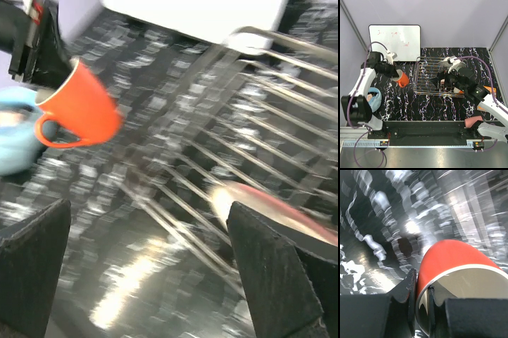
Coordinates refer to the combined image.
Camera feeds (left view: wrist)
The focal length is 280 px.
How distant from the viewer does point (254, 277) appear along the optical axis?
113 millimetres

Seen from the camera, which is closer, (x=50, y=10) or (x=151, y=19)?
(x=50, y=10)

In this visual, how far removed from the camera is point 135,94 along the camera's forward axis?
57.3 cm

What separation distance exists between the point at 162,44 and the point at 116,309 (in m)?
0.535

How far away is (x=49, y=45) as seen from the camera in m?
0.324

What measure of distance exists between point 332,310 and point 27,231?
3.71 inches

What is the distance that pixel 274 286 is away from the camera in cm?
9.4

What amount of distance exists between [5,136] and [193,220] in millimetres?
374

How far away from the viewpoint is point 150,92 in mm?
564

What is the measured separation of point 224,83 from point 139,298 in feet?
1.318

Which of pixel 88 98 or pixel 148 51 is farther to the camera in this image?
pixel 148 51

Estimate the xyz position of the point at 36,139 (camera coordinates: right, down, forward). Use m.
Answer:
(-0.261, -0.057, 0.524)

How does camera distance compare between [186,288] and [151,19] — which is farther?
[151,19]

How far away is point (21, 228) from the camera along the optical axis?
9.8 centimetres

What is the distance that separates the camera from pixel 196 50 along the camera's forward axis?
578 millimetres

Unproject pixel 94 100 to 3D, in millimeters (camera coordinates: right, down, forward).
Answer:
(-92, -84, 333)

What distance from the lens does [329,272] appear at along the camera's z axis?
2.61 inches
